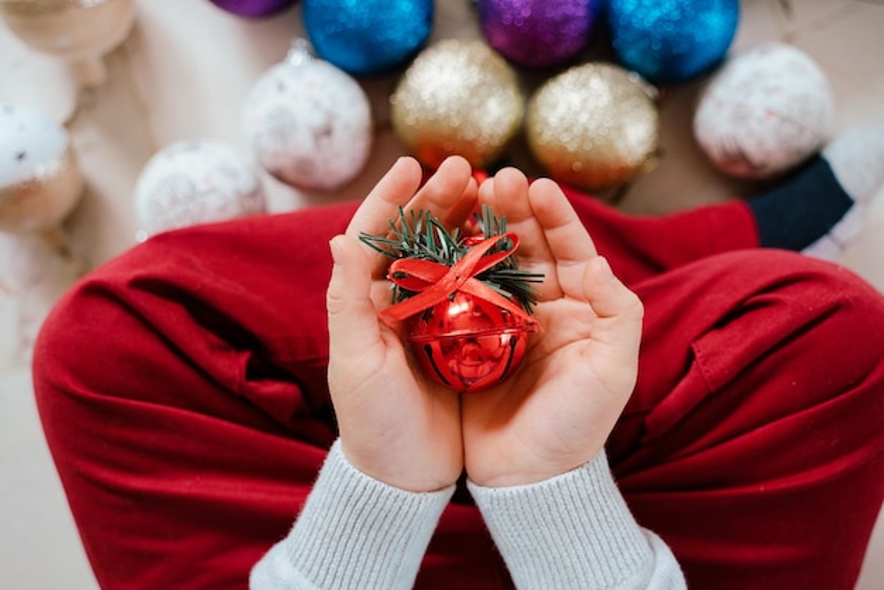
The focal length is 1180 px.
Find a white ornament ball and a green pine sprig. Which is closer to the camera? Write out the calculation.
White ornament ball: at (308, 123), depth ≈ 69.2 cm
Green pine sprig: at (452, 250), depth ≈ 51.1 cm
Comparison: 51.1 < 69.2
Closer: green pine sprig
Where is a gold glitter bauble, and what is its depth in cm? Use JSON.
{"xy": [593, 126], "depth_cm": 68.3}
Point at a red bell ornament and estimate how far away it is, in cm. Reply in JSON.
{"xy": [459, 299], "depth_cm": 50.4}
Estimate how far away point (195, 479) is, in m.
0.639
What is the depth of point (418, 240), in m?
0.518
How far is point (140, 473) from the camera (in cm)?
63.8
